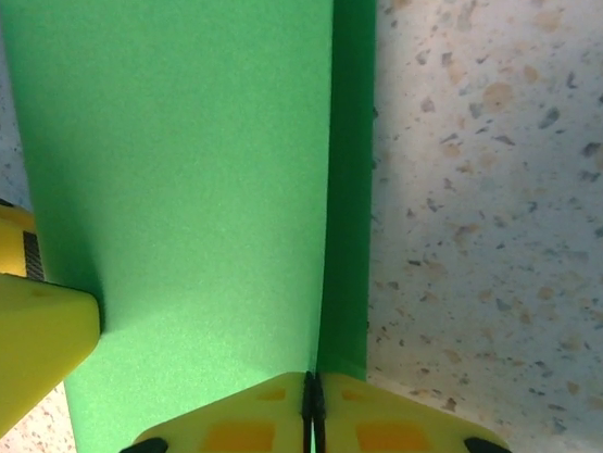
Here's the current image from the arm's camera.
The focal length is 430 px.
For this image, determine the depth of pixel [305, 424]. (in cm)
It's about 7.1 centimeters away.
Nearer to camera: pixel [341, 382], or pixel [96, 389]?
Pixel [341, 382] is closer.
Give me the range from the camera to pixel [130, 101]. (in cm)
Roughly 9.9 centimeters.
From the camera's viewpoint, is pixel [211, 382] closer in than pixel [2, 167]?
yes
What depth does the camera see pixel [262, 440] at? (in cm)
The depth is 6.4 centimeters.
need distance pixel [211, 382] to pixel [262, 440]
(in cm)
They're about 4.7 centimeters apart.
